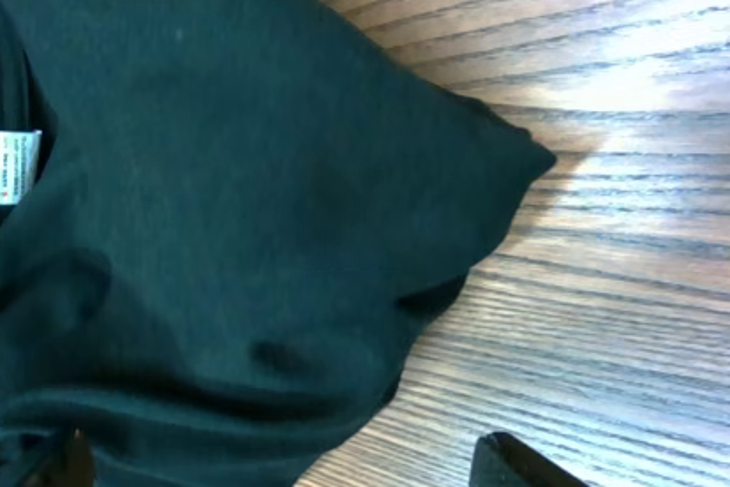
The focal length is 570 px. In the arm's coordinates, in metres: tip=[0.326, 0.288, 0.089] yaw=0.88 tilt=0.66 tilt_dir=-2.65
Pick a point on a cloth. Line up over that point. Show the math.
Cloth: at (182, 309)
Spot straight below the gripper: (412, 362)
Offset right in the image ~ -0.056 m
Offset up in the image ~ 0.008 m
Image right, in the arm's axes = (cos(yaw), sin(yaw)) = (cos(0.88), sin(0.88)) = (0.637, 0.771)
Image up, in the arm's axes = (-sin(yaw), cos(yaw)) = (-0.771, 0.637)
Move = offset right * image right + offset up * image up = -0.056 * (0.637, 0.771) + 0.008 * (-0.771, 0.637) = (-0.042, -0.038) m
Goal = tip + move = (0.326, 0.288) + (-0.042, -0.038) = (0.284, 0.250) m
Distance to move = sqrt((-0.042)**2 + (-0.038)**2) = 0.057 m
Lined up before moving (within 0.02 m)? 0.057 >= 0.02, so no
